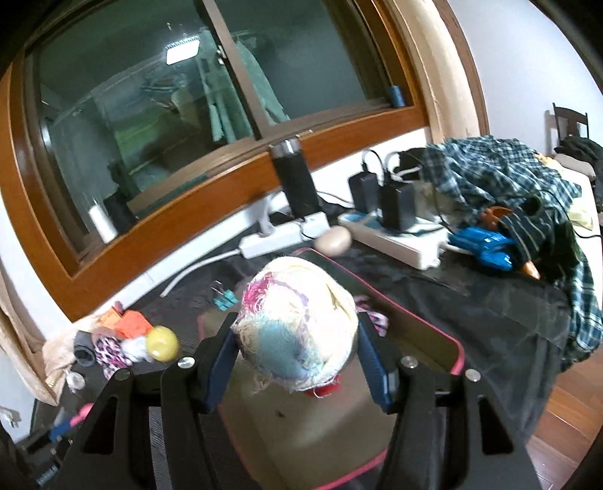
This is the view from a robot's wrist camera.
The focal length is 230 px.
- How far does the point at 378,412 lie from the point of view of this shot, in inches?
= 6.3
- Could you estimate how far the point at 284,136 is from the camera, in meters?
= 0.675
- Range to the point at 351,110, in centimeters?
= 77.6
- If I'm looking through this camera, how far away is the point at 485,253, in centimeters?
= 21.8
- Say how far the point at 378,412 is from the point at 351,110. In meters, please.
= 0.961
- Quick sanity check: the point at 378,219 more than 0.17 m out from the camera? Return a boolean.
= True
